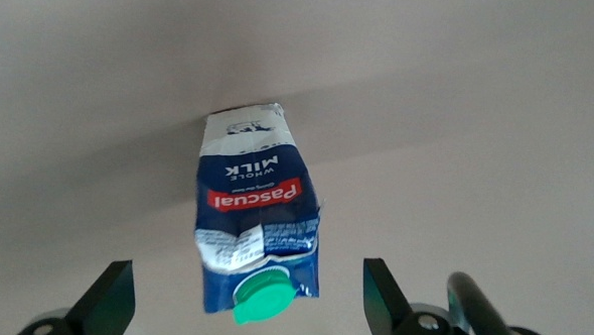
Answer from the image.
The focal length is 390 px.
**How far do you have to raise or lower the gripper, in its own frame, to point straight at the dark blue milk carton at pixel (257,222)? I need it in centimetres. Return JSON. Use signs: + is up.**
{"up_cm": 0.5}

**Looking down the gripper's axis, how far ahead of the tips is the dark blue milk carton at pixel (257,222)? I need it in centimetres. Return JSON.**
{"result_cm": 3.7}

